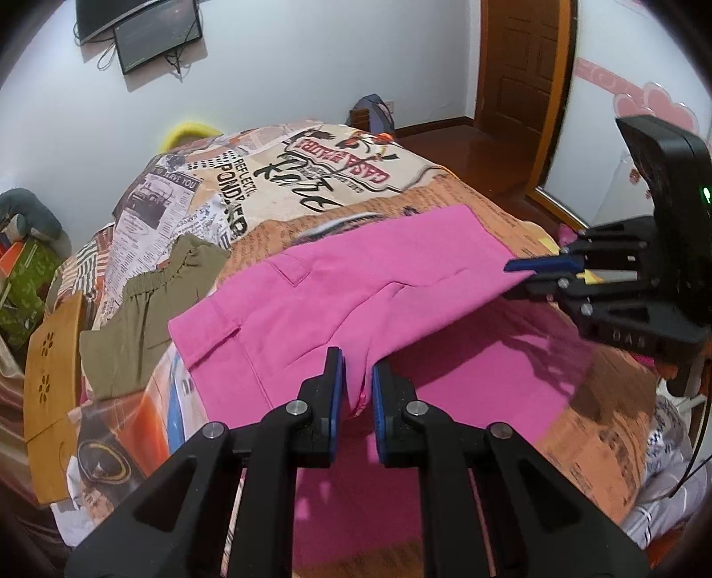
The distance from the camera to pixel <374, 161> is 46.7 cm.
The distance separating pixel <429, 90> and the printed bedspread at <312, 178> is roughly 176.1 cm.
Relative to the camera, pixel <140, 154> sits at a depth of 90.8 cm.
In camera coordinates, pixel <141, 227> has a depth of 43.4 cm.
